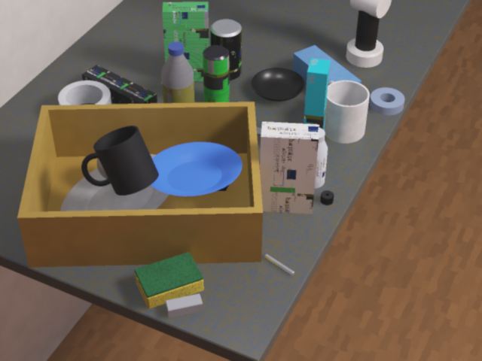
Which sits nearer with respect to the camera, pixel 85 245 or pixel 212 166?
pixel 85 245

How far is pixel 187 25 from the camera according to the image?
1.812 m

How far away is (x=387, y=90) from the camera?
185.6 cm

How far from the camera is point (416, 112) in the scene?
3.190m

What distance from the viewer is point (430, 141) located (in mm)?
3070

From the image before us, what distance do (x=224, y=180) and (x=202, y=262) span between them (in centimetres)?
14.7

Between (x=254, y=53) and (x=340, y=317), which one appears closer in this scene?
(x=254, y=53)

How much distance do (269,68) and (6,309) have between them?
33.84 inches

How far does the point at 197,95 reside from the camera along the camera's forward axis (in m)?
1.872

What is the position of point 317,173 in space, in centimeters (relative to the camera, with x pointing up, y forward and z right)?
(1.3, 163.2, 14.2)

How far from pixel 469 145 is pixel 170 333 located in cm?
189.9

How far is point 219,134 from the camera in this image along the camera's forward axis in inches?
66.58

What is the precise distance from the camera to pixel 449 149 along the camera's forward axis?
303.7cm

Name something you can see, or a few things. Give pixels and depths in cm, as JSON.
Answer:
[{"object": "plate", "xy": [196, 168], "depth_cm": 157.6}]

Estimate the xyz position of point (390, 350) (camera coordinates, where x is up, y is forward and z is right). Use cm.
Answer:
(-46.6, 240.5, 41.0)

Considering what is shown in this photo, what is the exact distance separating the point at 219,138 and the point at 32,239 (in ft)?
1.402

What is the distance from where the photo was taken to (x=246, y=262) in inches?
59.70
